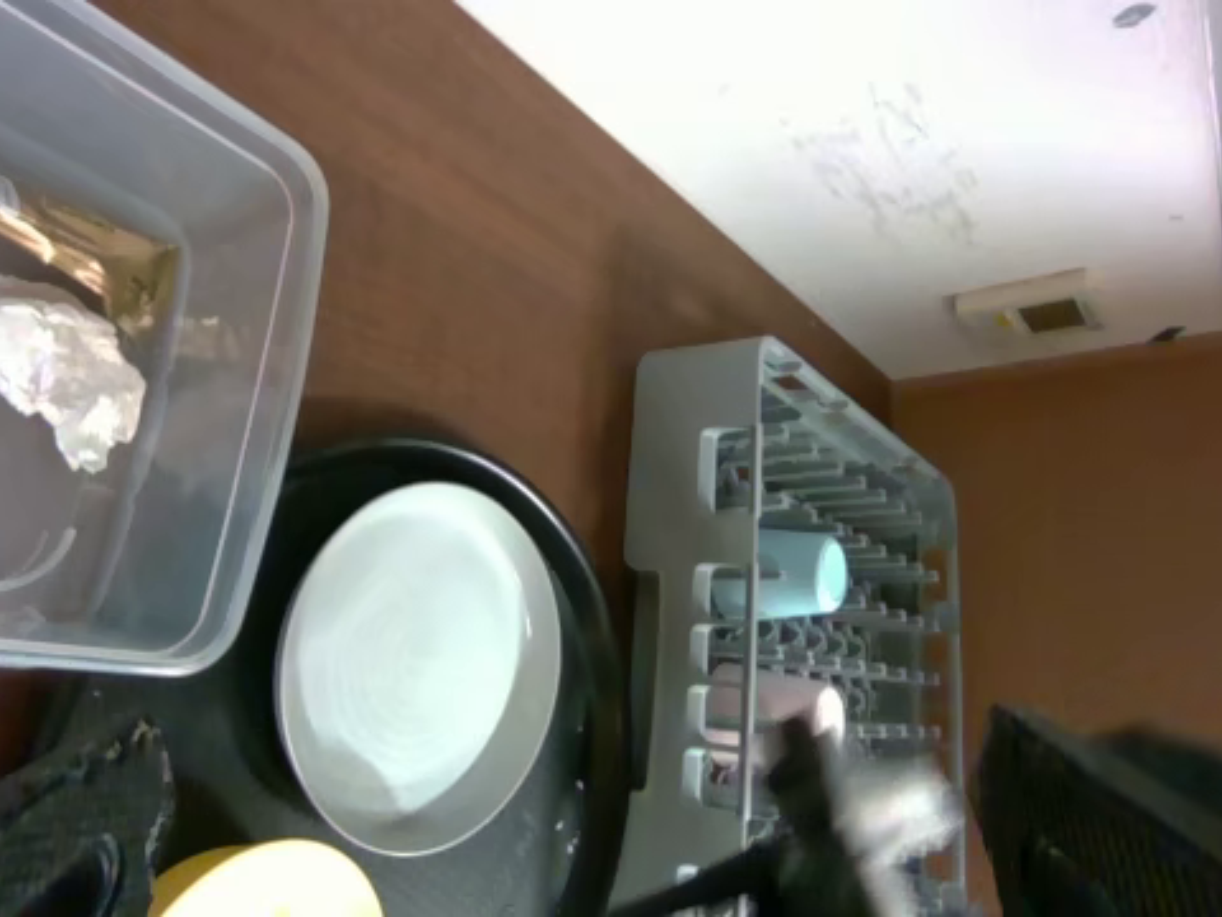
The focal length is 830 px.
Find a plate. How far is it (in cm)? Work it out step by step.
Position in the image: (418, 635)
Opposite edges: (417, 485), (417, 854)
Size in pixels = 854 - 485 = 369 px
True size ≈ 18.7 cm
Distance from the camera = focal length · true size / size in pixels = 830 · 18.7 / 369 = 42.1 cm
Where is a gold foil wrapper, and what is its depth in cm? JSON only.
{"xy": [120, 263], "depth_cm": 31.5}
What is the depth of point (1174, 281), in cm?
80.3
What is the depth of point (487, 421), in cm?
50.9
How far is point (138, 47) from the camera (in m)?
0.253
